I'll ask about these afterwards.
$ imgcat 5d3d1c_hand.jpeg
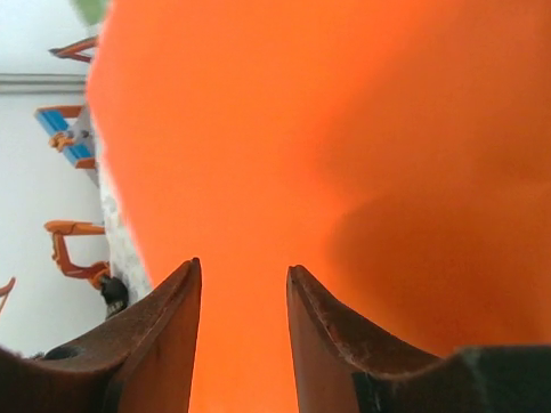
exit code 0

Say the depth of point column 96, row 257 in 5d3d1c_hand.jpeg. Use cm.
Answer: ~91.4 cm.
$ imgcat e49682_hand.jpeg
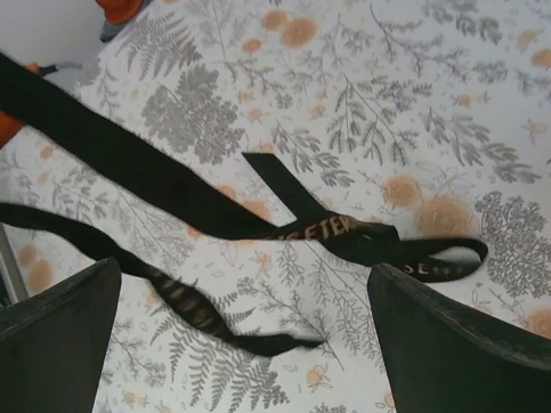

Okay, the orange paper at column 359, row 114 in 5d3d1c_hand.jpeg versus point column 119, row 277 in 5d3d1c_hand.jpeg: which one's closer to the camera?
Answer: The orange paper at column 359, row 114 in 5d3d1c_hand.jpeg.
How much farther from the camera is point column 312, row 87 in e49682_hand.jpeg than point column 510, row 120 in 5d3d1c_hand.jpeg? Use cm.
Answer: 34.4 cm.
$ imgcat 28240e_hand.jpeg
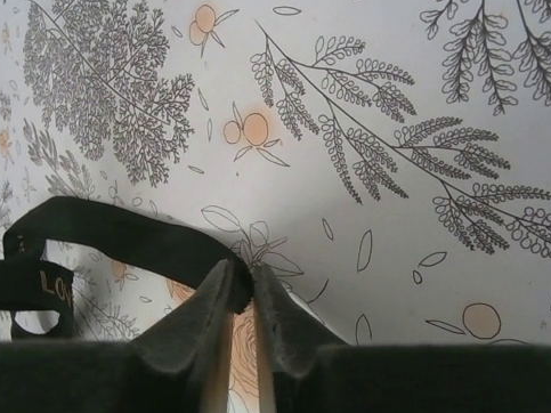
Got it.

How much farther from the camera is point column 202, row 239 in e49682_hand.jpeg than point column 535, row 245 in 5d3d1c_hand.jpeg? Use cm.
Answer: 32.4 cm.
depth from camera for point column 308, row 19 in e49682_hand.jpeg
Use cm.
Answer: ~49.8 cm.
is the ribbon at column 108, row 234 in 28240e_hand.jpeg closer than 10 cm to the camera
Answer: No.
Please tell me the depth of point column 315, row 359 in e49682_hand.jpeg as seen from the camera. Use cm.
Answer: ~36.4 cm.
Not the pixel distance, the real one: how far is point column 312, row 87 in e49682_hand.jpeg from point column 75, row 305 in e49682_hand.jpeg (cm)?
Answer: ~39.4 cm.
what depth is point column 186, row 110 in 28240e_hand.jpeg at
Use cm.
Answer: ~17.5 cm.
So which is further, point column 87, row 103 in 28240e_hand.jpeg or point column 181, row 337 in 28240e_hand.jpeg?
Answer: Point column 87, row 103 in 28240e_hand.jpeg.
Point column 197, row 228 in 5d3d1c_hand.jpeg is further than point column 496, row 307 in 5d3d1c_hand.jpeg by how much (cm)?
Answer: ~11.9 cm.
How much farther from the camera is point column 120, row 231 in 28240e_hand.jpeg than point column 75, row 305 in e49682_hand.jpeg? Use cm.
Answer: 9.3 cm.
